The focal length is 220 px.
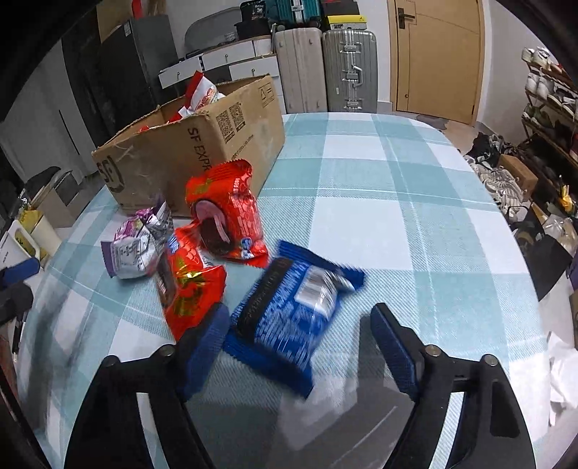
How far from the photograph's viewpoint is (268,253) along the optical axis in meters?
0.186

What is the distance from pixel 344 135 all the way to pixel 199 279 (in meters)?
0.321

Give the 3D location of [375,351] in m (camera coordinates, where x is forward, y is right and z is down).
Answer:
(0.125, 0.049, 0.066)

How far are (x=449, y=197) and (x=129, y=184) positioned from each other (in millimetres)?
380

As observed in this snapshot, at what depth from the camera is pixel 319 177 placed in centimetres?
25.0

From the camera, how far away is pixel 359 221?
0.198m

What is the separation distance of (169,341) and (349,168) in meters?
0.266

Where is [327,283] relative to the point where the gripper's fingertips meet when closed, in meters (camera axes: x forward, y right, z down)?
(0.008, 0.017, -0.014)

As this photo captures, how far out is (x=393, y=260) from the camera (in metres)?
0.167

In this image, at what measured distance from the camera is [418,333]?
0.126 m

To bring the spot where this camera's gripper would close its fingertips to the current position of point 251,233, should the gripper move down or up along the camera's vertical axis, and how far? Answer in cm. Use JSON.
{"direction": "up", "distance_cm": 4.8}

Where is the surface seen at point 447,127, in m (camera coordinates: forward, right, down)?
(1.552, 1.452, -1.176)

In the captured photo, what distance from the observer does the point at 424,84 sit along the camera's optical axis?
1.471 meters

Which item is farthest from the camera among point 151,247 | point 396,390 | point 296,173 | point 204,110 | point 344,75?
point 344,75

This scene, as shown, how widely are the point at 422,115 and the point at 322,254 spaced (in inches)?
96.48

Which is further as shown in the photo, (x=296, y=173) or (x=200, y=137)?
(x=296, y=173)

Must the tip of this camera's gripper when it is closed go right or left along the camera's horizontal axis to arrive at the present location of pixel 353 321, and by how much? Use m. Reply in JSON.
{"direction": "right", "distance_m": 0.036}

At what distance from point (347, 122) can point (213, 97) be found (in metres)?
0.260

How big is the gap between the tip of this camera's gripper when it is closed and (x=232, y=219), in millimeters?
78

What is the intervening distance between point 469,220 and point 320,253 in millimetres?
166

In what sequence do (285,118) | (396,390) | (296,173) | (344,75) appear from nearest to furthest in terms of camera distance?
(396,390), (296,173), (285,118), (344,75)

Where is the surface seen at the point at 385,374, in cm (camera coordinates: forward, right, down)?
(11.4, 5.4, 7.9)

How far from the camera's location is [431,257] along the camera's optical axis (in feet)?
0.532

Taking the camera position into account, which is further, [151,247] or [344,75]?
[344,75]

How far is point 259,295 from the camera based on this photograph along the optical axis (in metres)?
0.131

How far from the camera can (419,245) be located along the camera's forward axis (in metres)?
0.173

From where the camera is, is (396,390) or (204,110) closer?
(396,390)
